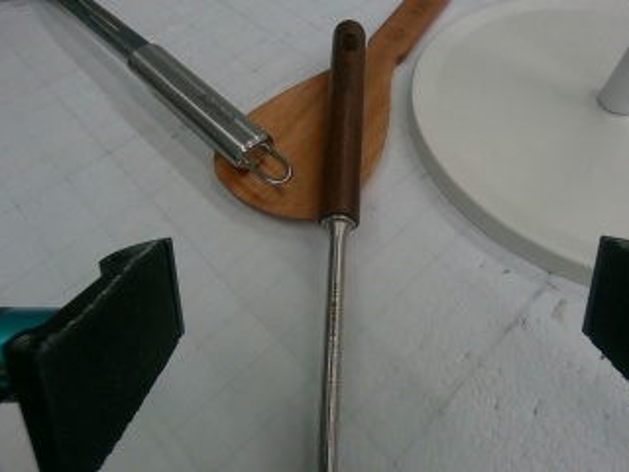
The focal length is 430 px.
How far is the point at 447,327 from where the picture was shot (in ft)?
0.525

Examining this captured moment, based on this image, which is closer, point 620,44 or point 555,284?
point 555,284

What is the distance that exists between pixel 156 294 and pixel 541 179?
0.542 feet

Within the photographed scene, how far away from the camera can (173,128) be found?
0.756 ft

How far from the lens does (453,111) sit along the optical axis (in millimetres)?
207

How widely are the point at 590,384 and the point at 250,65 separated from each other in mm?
233

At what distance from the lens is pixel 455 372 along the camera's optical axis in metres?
0.151

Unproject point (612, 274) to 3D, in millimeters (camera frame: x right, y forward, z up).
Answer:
(58, 80, -7)

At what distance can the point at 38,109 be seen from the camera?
246 mm

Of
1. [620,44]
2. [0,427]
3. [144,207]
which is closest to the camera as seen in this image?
[0,427]

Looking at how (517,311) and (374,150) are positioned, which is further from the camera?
(374,150)

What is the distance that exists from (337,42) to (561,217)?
13.7 centimetres

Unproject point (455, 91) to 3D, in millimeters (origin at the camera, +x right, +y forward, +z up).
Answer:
(72, 215, 74)

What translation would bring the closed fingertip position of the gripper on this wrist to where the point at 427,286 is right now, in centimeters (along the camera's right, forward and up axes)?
(3.1, 5.8, -1.2)

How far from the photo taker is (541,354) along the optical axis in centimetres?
15.2

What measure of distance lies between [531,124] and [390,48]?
9.4 cm

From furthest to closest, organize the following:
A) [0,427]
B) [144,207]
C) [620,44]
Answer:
[620,44] → [144,207] → [0,427]

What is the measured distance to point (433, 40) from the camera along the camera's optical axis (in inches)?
9.42

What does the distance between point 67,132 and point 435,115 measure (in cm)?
19.3

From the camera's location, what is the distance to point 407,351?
0.515 ft

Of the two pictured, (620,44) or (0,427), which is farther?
(620,44)

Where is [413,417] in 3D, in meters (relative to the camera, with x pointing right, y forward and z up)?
(0.034, 0.144, -0.062)

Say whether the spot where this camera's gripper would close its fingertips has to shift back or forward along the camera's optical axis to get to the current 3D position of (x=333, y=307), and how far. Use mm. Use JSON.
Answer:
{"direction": "forward", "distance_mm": 40}

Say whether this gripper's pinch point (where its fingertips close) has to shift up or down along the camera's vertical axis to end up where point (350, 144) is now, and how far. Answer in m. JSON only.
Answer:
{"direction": "up", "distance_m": 0.047}

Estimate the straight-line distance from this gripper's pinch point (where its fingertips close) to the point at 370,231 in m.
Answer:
0.076

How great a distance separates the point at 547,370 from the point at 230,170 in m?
0.154

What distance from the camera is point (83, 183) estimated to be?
21.3cm
